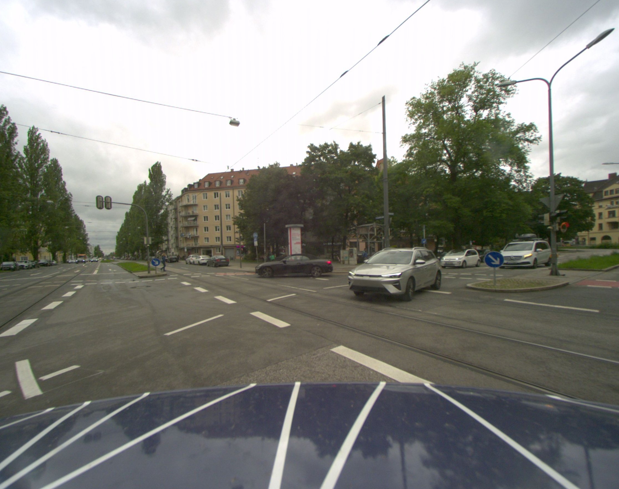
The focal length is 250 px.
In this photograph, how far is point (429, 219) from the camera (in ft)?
110

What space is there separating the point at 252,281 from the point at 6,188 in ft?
132

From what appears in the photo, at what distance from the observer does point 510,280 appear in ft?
35.5

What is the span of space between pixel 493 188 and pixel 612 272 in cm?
2204

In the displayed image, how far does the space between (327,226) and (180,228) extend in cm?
5588

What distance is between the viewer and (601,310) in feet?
20.8

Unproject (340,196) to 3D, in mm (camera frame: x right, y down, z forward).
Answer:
(3646, -5860, 31843)

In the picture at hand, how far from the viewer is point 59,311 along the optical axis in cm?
735

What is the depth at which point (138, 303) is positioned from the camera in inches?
331

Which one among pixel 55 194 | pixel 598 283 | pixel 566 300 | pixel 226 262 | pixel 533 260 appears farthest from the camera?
pixel 55 194

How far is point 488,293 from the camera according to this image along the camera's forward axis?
29.6 feet

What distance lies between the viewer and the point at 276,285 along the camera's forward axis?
38.8 feet

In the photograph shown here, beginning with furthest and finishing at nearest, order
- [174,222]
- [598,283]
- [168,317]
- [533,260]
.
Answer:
[174,222] → [533,260] → [598,283] → [168,317]

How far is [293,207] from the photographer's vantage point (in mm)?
28868

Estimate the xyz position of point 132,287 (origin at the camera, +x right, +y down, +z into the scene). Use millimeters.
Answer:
(-9632, 2320, 13026)

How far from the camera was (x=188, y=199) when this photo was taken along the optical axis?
65.0 meters

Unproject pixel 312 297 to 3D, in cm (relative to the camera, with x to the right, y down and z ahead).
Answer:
(6, 179, 840)

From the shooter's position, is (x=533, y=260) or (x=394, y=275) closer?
(x=394, y=275)

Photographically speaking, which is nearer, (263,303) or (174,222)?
(263,303)

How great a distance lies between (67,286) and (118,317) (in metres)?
11.3

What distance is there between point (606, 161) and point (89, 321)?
155 ft

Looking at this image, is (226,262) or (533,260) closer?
(533,260)

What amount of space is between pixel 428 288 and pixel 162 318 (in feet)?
26.9
